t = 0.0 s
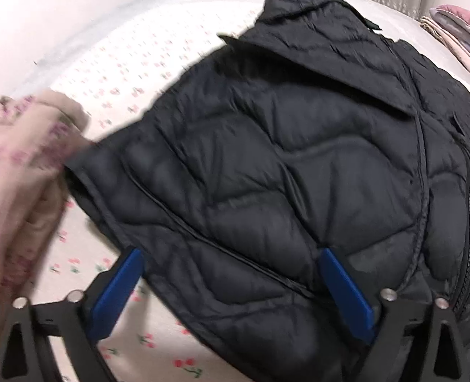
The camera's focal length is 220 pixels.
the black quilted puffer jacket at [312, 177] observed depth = 12.0 cm
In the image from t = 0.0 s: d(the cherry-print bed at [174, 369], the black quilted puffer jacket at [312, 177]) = 14.0 cm
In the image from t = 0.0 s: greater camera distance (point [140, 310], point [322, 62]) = point [322, 62]
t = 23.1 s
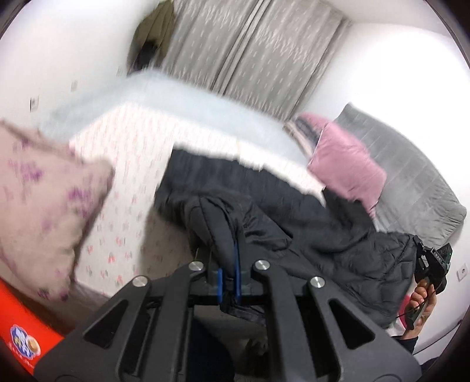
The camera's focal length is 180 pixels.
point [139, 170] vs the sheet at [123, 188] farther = point [139, 170]
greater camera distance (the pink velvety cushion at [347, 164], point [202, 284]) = the pink velvety cushion at [347, 164]
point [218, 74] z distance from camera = 215.5 cm
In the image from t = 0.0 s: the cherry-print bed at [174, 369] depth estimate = 9.7 cm
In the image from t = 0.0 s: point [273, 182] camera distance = 12.5 cm
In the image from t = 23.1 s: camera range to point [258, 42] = 184.7 cm
